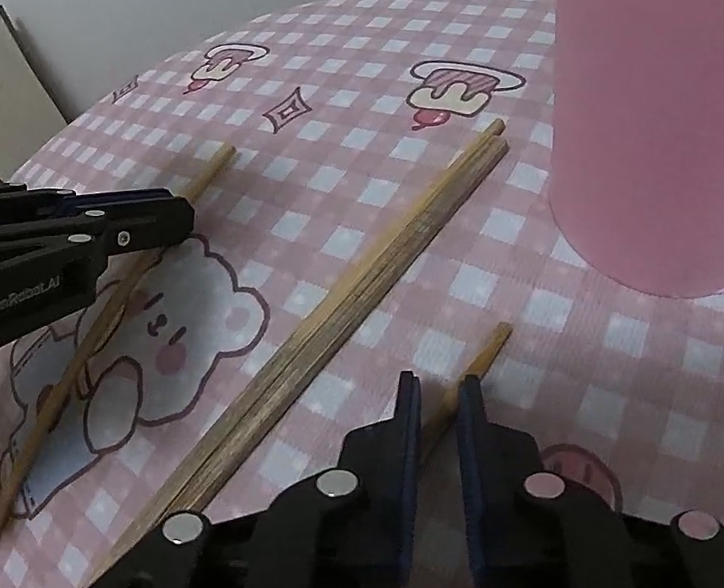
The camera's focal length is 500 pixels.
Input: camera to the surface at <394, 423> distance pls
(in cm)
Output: 10.1 cm
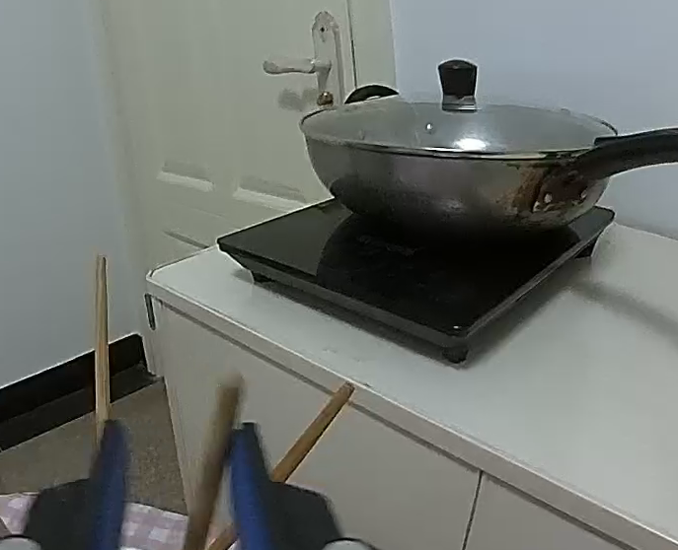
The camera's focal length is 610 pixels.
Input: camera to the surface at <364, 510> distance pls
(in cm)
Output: 46.2 cm
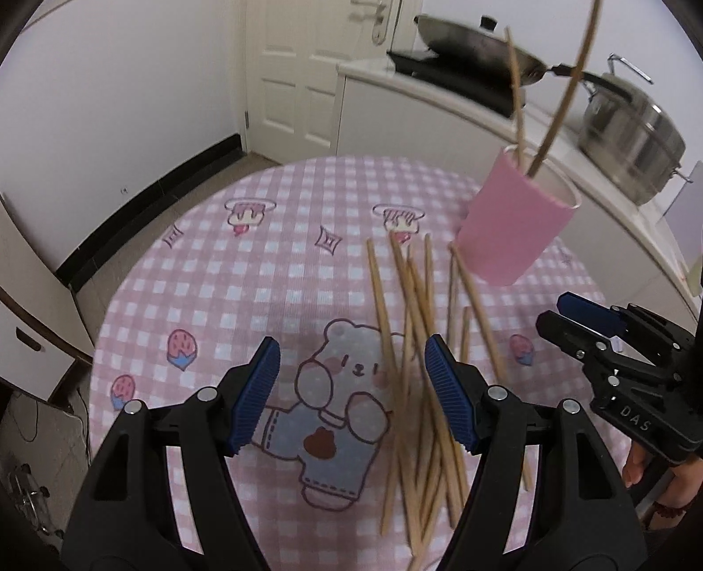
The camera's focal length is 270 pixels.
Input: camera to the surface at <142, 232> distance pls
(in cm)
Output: 107.9 cm
